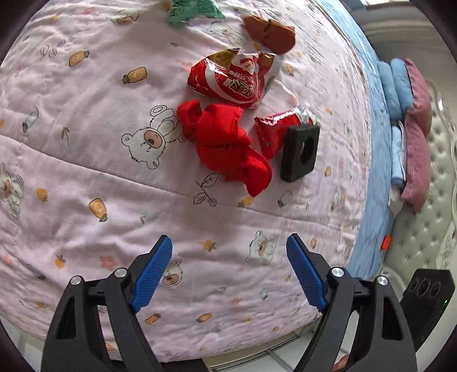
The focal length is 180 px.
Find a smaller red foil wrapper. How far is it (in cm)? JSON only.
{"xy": [278, 126], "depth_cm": 18.2}
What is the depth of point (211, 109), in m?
0.131
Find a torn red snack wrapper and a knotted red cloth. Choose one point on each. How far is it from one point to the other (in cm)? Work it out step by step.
Torn red snack wrapper: at (231, 81), depth ~ 13.2 cm
Knotted red cloth: at (228, 149), depth ~ 14.0 cm
Difference in the image plane ~ 6.1 cm
Depth difference = 14.0 - 13.2 = 0.8 cm
Total distance = sqrt(difference in the image plane**2 + depth difference**2) = sqrt(6.1**2 + 0.8**2) = 6.2 cm
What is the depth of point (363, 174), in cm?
37.2
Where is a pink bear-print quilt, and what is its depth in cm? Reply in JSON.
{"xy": [85, 149], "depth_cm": 11.0}
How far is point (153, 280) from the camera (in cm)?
8.1
